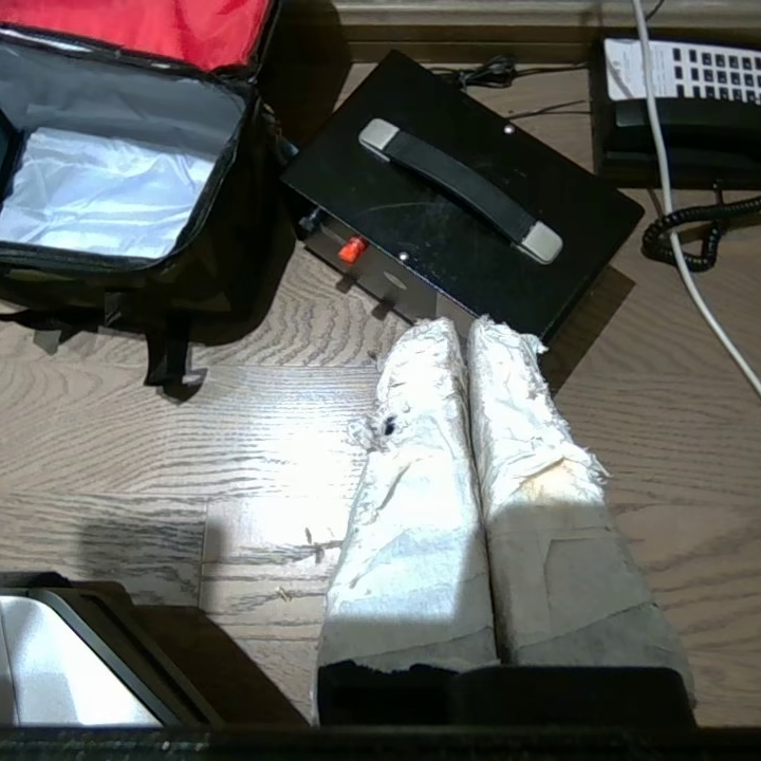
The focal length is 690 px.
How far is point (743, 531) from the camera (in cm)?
65.2
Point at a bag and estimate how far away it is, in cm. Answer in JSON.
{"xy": [74, 170], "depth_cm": 75.0}
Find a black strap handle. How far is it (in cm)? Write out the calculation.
Position in the image: (393, 144)
Edge pixels: (368, 124), (559, 251)
Size in pixels = √((559 - 368)² + (251 - 124)²) = 229 px
Actual size ≈ 20.1 cm
Distance from the camera = focal length · actual size / size in pixels = 690 · 20.1 / 229 = 60.6 cm
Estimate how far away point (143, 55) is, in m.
0.610
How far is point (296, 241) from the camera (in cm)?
73.2
